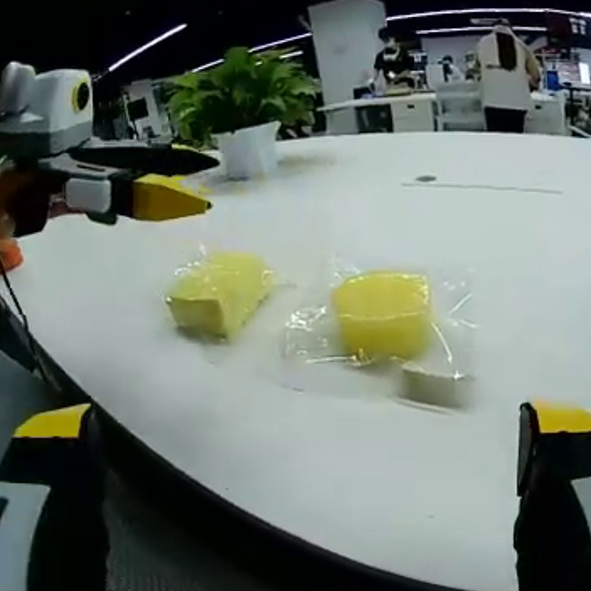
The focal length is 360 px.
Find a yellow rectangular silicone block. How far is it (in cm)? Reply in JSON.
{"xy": [383, 307], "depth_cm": 24.6}
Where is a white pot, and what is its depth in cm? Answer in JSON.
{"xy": [248, 150], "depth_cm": 81.5}
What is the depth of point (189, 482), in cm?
18.2
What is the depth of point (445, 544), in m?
0.121
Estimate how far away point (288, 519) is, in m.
0.152
